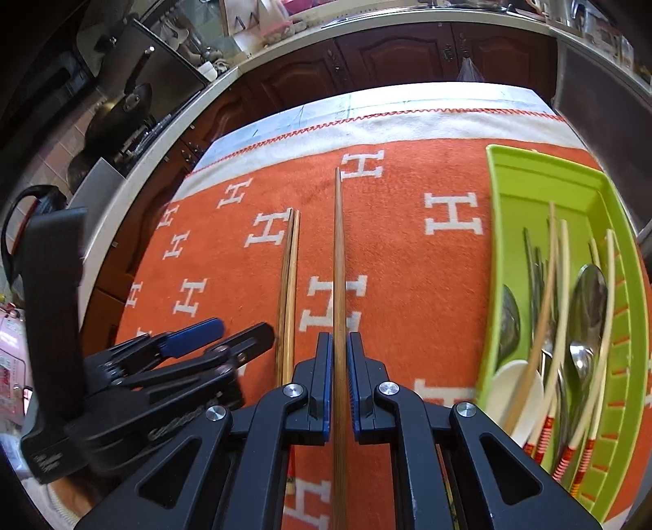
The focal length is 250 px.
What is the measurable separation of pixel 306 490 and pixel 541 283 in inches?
8.41

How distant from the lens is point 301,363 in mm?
98

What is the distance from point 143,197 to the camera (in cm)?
40.1

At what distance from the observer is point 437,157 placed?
0.212 metres

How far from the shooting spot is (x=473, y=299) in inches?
5.86

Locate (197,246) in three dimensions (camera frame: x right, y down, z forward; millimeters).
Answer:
(-178, -43, 283)

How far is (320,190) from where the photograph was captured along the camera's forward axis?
0.796 feet

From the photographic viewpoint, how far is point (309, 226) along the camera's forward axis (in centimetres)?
22.6

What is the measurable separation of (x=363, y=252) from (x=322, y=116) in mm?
272

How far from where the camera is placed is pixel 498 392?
0.101 m

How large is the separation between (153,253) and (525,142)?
1.782 ft

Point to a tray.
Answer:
(542, 179)

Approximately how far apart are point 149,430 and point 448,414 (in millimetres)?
110

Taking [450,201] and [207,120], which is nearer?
[450,201]

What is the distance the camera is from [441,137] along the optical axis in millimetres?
224

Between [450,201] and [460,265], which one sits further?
[450,201]

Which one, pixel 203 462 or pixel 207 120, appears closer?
pixel 203 462

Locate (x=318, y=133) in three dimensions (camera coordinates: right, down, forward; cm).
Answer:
(-2.4, -19.9, 29.9)
